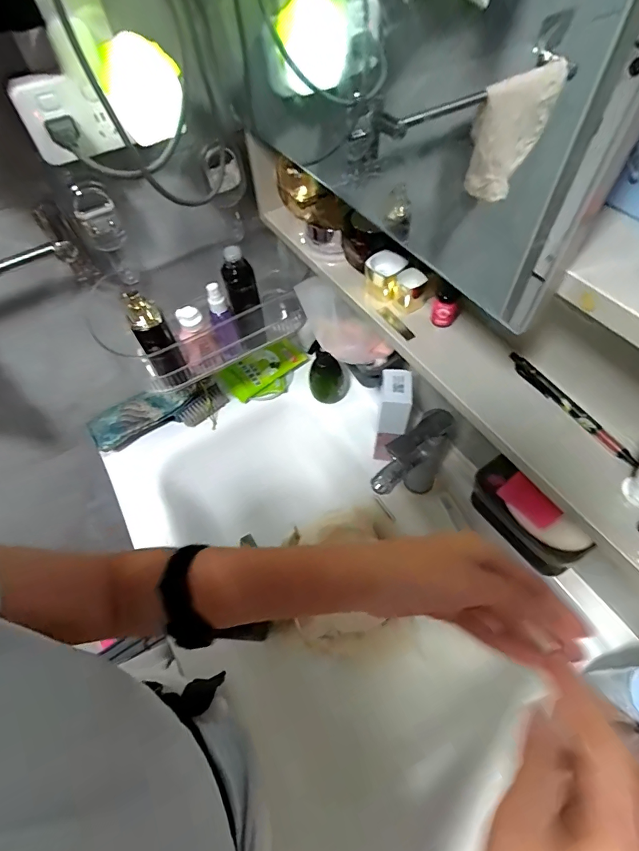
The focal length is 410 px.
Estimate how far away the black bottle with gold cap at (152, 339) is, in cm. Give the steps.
Opposite edges: (131, 292), (179, 385)
True size across the view ~ 13.7 cm
Size in the image = sqrt((179 - 131)**2 + (385 - 292)**2) = 105 px
Depth = focal length * true size / size in the image = 410 * 13.7 / 105 = 53.5 cm
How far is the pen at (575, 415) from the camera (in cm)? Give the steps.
Opposite edges: (509, 356), (638, 467)
True size across the view ~ 15.5 cm
Size in the image = sqrt((638 - 509)**2 + (467 - 356)**2) = 170 px
Depth = focal length * true size / size in the image = 410 * 15.5 / 170 = 37.4 cm
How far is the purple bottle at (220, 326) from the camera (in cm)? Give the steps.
Opposite edges: (208, 283), (234, 357)
True size across the view ~ 10.7 cm
Size in the image = sqrt((234 - 208)**2 + (357 - 283)**2) = 78 px
Depth = focal length * true size / size in the image = 410 * 10.7 / 78 = 56.2 cm
